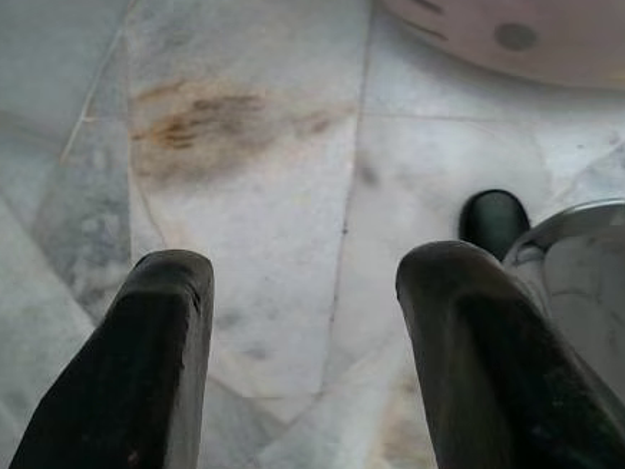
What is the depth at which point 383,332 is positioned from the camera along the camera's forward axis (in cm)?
64.0

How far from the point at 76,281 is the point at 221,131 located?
0.822 feet

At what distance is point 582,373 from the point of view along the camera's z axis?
0.216 feet

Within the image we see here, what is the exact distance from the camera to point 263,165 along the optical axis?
64.8 centimetres

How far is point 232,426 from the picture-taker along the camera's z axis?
2.199 ft

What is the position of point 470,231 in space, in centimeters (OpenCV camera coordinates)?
(16.3, -0.4, 61.6)

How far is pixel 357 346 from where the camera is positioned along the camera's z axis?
645mm

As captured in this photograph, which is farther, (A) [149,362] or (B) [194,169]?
(B) [194,169]

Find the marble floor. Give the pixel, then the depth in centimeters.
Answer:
(238,223), 65.6 centimeters

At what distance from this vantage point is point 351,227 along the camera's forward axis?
64.1 cm

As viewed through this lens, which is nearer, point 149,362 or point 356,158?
point 149,362

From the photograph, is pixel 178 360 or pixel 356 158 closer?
pixel 178 360

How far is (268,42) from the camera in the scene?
636 millimetres

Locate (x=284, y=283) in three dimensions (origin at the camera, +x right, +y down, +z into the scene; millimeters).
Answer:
(-33, 54, 653)

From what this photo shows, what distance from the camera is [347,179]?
63.9 centimetres

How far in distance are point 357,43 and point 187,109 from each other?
0.203 meters

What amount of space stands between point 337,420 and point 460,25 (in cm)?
42.8

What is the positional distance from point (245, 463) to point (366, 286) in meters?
0.253
